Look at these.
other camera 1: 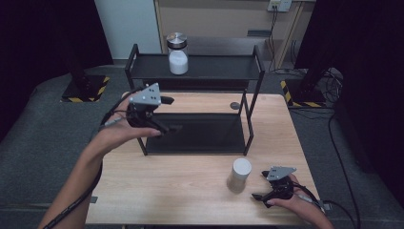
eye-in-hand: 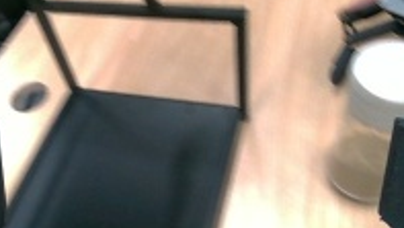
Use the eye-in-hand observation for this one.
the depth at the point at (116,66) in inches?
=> 21.7 inches.
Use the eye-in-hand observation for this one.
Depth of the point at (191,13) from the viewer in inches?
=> 16.5 inches.
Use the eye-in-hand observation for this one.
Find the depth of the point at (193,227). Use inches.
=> 15.9 inches.
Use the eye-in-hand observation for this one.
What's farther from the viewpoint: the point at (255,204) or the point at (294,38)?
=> The point at (294,38).
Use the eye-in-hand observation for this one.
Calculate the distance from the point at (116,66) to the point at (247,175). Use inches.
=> 8.8 inches.
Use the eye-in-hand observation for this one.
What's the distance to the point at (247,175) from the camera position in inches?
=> 17.0 inches.
